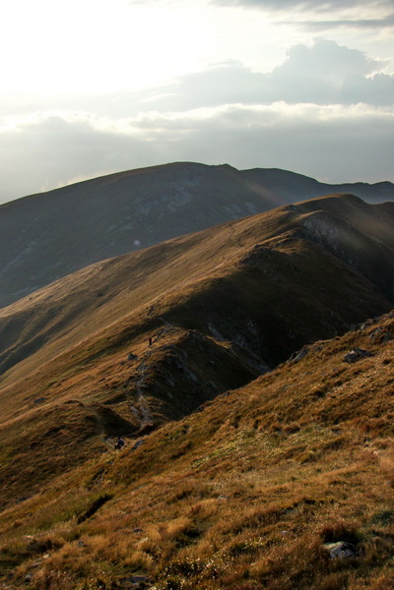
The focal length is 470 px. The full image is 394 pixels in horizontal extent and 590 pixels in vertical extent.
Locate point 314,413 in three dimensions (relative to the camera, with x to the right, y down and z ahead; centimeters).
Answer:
(682, 688, 2712)

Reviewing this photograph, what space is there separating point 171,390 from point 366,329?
30349 millimetres

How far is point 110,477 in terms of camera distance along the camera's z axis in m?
31.7

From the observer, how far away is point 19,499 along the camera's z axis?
3838 centimetres

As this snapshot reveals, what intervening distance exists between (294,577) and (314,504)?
4110 mm

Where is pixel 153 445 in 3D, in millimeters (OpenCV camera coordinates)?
(-3193, 11015, 34094)

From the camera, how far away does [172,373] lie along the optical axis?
6469 cm

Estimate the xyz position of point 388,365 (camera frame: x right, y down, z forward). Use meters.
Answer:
(11.91, 4.38, 29.09)

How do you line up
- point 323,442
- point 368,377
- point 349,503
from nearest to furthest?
point 349,503 → point 323,442 → point 368,377

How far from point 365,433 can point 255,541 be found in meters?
10.6

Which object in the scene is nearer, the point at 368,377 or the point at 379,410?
the point at 379,410

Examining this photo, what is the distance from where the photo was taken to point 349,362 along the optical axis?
109 ft

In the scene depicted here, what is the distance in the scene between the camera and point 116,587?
14.0m

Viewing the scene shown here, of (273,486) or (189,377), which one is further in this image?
(189,377)

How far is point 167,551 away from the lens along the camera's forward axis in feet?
49.6

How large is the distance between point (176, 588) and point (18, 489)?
108 ft

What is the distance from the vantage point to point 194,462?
27766 mm

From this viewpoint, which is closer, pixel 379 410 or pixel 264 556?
pixel 264 556

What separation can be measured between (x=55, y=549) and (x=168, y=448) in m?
14.2

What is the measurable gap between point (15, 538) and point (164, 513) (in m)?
10.8

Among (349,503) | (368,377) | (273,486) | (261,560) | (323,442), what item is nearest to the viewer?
(261,560)

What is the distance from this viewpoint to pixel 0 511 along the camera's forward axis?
1458 inches

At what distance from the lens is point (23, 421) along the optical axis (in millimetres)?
58406
